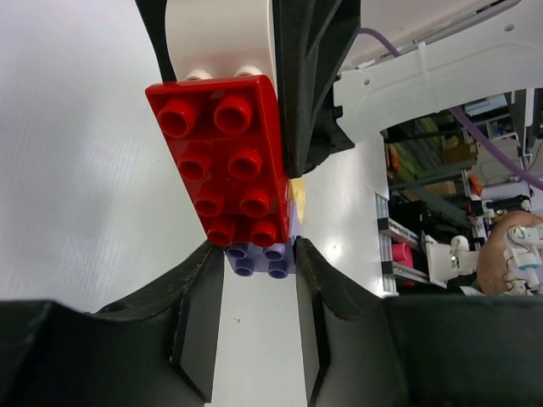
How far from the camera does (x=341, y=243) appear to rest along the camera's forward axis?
2.109 feet

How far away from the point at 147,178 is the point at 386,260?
2.095 feet

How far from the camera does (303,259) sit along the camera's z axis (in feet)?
0.376

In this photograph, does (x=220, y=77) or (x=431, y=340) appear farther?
(x=220, y=77)

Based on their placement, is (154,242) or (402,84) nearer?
(402,84)

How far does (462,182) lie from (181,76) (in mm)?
3060

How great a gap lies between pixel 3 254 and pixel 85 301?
6.9 centimetres

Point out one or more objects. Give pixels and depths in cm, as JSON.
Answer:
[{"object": "red brick", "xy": [226, 156], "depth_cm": 10.1}, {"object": "purple brick", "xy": [260, 259], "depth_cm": 14.3}]

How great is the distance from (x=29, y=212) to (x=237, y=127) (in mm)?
247

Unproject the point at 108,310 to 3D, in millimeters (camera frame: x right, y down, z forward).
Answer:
(-37, 23, 72)

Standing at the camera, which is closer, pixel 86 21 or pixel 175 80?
pixel 175 80

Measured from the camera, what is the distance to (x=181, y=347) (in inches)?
3.02

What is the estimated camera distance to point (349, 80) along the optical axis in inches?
13.43

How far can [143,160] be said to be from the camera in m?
0.347

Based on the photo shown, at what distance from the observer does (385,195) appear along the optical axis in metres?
0.901

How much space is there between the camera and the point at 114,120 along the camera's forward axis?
329 mm

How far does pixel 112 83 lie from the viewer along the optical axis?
13.22 inches

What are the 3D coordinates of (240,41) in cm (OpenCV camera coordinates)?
(-0.9, -4.5, 9.1)
